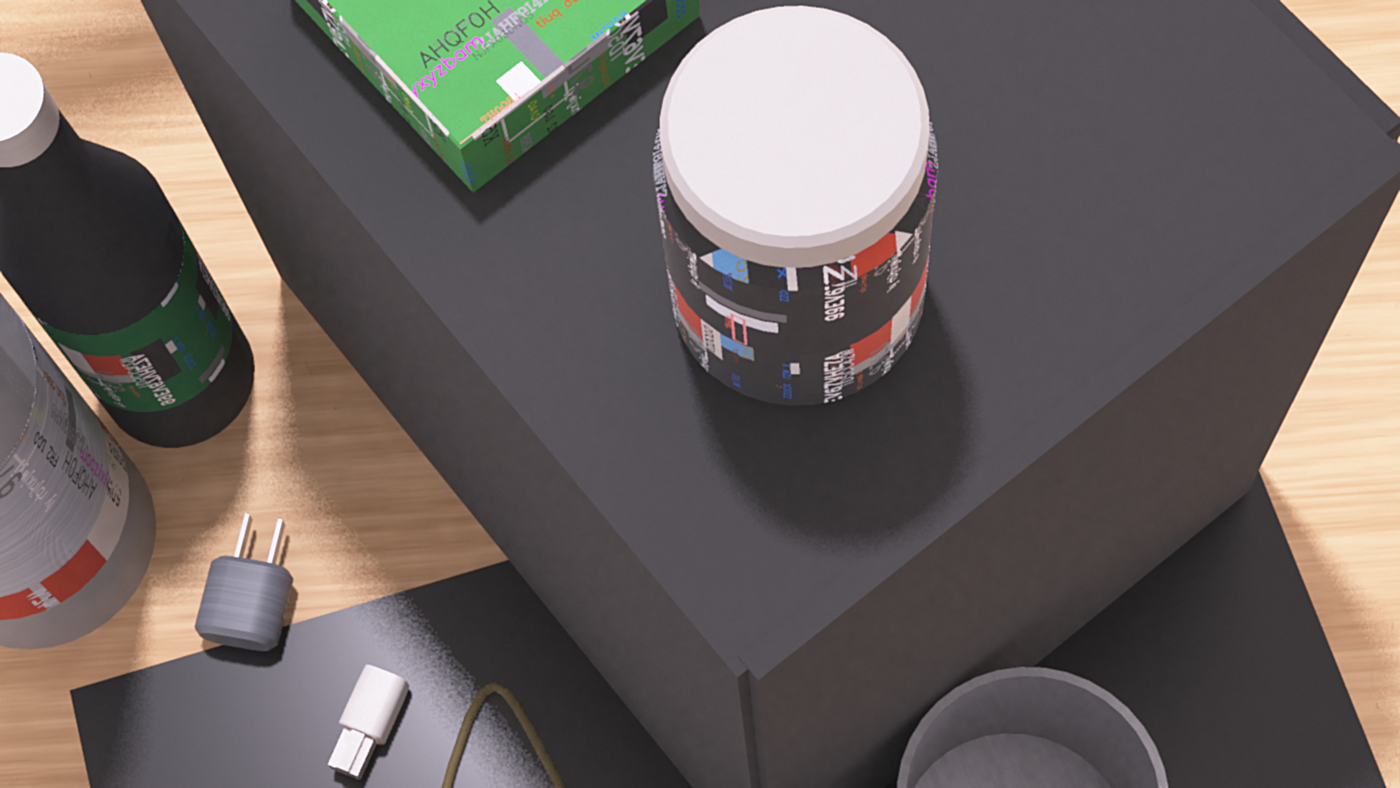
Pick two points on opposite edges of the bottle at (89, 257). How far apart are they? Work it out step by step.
Physical size ~ 5.8 cm
Opposite edges: (26, 305), (167, 200)
Apparent size = sqrt((167 - 26)**2 + (305 - 200)**2) = 176 px
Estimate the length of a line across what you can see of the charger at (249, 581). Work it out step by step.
Physical size ~ 3.1 cm
Opposite edges: (209, 571), (290, 591)
Apparent size = sqrt((290 - 209)**2 + (591 - 571)**2) = 83 px
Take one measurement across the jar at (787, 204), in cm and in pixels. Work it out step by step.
Physical size ~ 6.5 cm
Opposite edges: (656, 191), (932, 219)
Apparent size = sqrt((932 - 656)**2 + (219 - 191)**2) = 277 px
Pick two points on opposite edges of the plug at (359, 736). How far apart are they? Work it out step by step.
Physical size ~ 3.9 cm
Opposite edges: (343, 773), (388, 672)
Apparent size = sqrt((388 - 343)**2 + (773 - 672)**2) = 111 px
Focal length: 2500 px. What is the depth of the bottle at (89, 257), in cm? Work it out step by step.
Depth = focal length * physical size / apparent size = 2500 * 5.8 / 176 = 82.4 cm
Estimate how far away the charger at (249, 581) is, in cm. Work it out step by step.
Depth = focal length * physical size / apparent size = 2500 * 3.1 / 83 = 93.4 cm
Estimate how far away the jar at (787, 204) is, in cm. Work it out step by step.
Depth = focal length * physical size / apparent size = 2500 * 6.5 / 277 = 58.7 cm
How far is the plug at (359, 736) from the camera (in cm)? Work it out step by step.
Depth = focal length * physical size / apparent size = 2500 * 3.9 / 111 = 87.8 cm
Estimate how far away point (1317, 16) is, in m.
1.001
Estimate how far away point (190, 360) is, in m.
0.898
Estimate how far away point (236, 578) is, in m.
0.916
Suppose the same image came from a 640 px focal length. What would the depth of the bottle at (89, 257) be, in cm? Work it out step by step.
Depth = focal length * physical size / apparent size = 640 * 5.8 / 176 = 21.1 cm
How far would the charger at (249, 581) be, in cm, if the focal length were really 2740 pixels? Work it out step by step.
Depth = focal length * physical size / apparent size = 2740 * 3.1 / 83 = 102.3 cm
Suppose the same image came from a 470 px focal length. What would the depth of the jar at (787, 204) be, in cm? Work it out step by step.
Depth = focal length * physical size / apparent size = 470 * 6.5 / 277 = 11.0 cm
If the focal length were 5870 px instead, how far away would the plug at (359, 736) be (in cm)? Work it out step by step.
Depth = focal length * physical size / apparent size = 5870 * 3.9 / 111 = 206.2 cm
